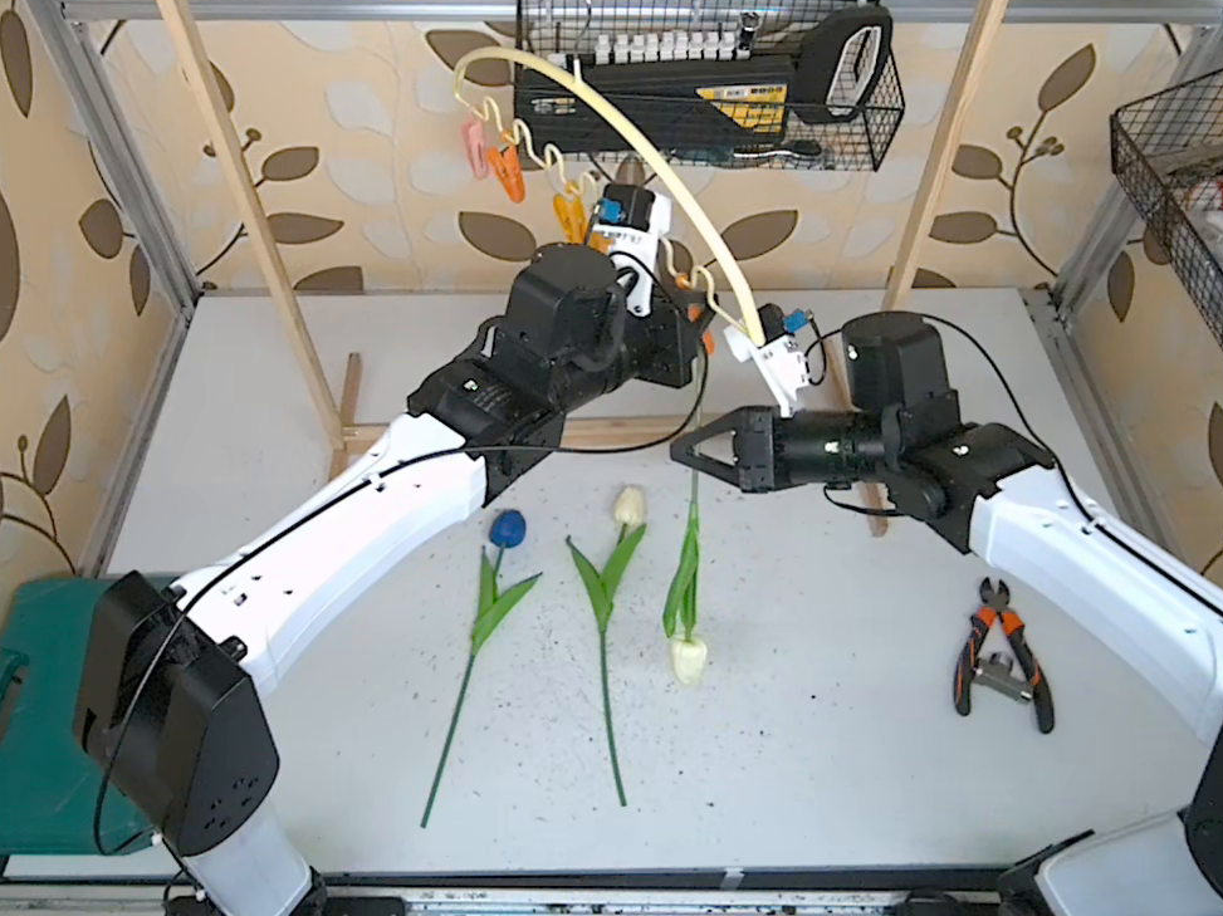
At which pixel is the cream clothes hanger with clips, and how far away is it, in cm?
(695, 274), 71.0 cm
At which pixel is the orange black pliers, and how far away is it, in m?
(994, 599), 0.949 m
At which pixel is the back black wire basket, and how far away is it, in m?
(656, 62), 0.845 m
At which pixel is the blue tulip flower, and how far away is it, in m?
(508, 527), 0.979 m
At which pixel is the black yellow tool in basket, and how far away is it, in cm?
(766, 112), 84.7 cm
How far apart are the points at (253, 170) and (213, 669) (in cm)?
81.4
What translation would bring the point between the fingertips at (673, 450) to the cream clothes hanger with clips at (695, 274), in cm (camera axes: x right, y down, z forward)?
0.9, -14.0, -7.2
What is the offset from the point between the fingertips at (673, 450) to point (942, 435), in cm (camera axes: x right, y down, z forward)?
17.6, -1.9, -12.6
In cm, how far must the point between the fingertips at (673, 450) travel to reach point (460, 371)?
25.3
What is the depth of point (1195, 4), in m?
0.930
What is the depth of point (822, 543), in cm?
100.4
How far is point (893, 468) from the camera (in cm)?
63.5
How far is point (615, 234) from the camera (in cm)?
66.9
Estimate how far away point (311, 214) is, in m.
1.172
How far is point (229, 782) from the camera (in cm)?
45.8
